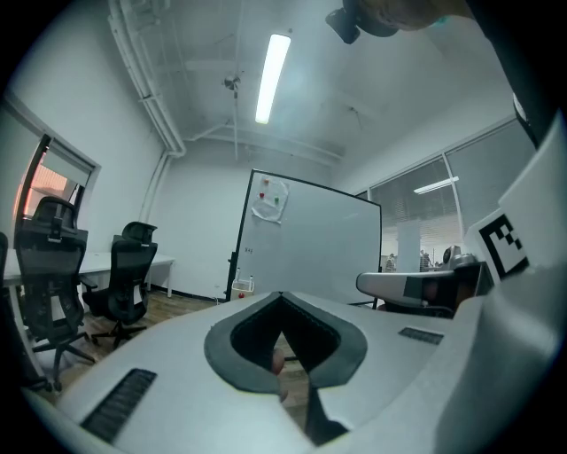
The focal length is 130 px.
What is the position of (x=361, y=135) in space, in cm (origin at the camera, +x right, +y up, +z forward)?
(163.5, 193.6, 222.6)

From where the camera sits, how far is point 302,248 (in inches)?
35.13

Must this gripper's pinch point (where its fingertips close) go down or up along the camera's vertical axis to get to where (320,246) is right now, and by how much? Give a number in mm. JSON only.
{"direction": "down", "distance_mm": 82}

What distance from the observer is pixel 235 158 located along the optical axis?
2.668 meters

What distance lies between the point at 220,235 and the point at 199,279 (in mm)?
962

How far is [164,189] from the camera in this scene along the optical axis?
85.44 inches

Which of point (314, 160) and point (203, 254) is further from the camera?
point (314, 160)

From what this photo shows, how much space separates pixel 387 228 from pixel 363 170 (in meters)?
1.192

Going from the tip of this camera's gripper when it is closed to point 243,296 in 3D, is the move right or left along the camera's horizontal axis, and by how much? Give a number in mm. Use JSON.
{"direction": "left", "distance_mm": 224}

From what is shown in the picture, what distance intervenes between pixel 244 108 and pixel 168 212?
2.465m

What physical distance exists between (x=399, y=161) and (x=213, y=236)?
3389 millimetres

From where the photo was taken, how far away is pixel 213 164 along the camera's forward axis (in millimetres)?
2518

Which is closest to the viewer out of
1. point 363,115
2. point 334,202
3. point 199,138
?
point 334,202

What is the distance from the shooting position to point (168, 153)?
2.020m

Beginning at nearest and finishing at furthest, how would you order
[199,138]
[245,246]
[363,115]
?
[245,246], [363,115], [199,138]

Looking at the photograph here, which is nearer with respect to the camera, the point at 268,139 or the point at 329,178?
the point at 268,139

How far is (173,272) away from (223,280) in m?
1.031

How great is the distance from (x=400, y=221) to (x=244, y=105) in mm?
3212

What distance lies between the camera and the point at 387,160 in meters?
1.701

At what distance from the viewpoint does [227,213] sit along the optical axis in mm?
2511

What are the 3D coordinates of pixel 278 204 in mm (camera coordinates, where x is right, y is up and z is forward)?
(-27, 159, 892)

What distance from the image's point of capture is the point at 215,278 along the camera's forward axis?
233.4 centimetres

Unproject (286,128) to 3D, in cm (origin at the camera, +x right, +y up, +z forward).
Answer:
(8.4, 209.0, 242.0)

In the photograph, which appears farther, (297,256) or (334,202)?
(334,202)

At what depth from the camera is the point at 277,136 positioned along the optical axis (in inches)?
98.45

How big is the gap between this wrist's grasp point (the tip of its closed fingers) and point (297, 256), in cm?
78.5

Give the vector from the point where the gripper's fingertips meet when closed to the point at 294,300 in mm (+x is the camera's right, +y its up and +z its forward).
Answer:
(1, 0, -19)
